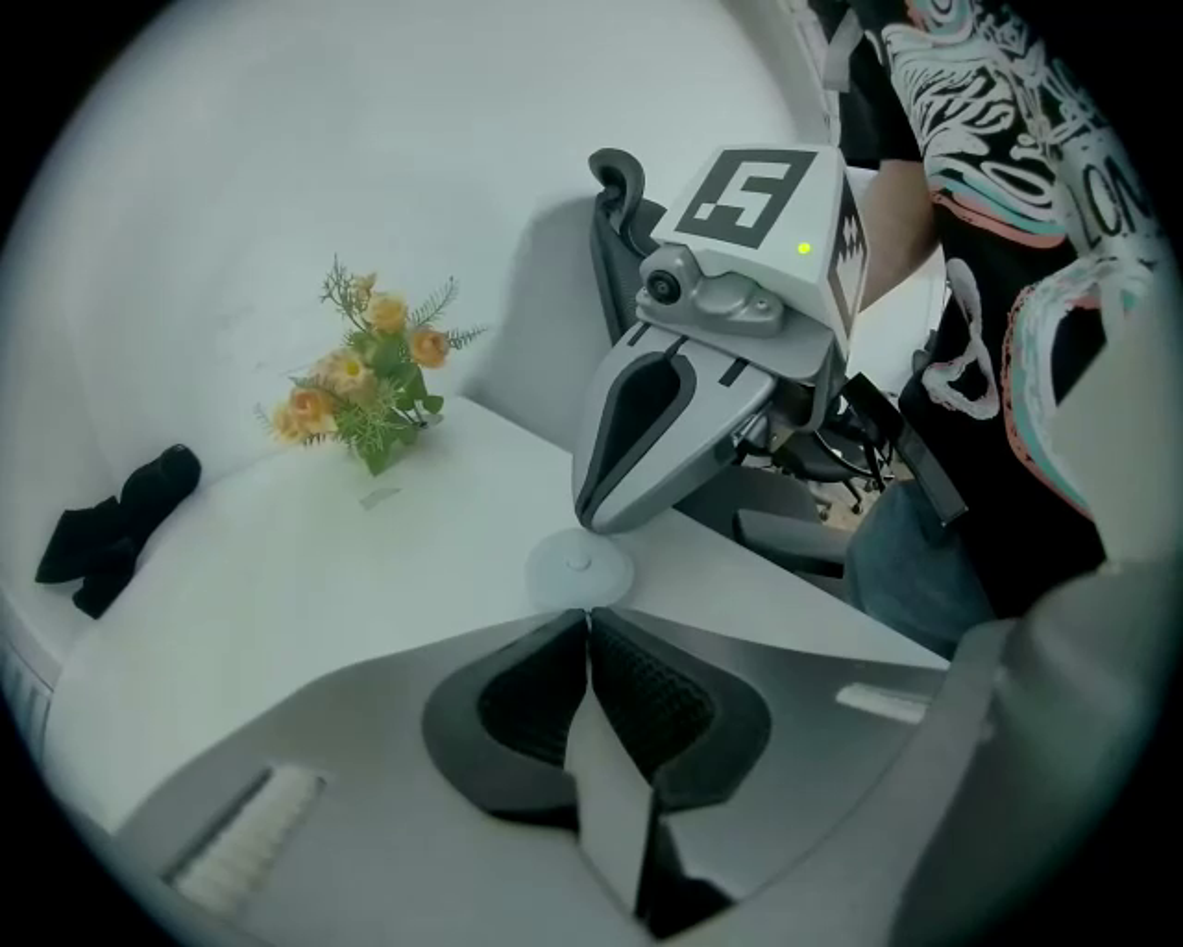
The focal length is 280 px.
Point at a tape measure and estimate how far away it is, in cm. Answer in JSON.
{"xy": [577, 570], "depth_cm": 13.8}
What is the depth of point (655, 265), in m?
0.104
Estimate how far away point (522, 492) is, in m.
0.199
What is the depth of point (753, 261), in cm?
7.4
